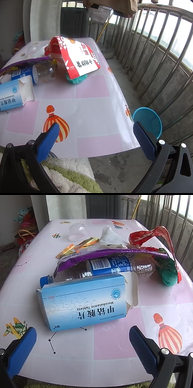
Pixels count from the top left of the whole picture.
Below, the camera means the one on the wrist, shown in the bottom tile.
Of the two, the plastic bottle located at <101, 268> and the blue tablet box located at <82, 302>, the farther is the plastic bottle.
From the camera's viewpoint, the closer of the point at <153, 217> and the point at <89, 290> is the point at <89, 290>.
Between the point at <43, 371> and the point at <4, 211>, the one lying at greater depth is the point at <4, 211>.
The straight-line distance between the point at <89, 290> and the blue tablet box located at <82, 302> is 2.0 cm.
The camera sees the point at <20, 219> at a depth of 101.1 cm.
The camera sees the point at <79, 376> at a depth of 14.0 cm.
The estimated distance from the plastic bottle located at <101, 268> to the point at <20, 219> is 150.9 cm.
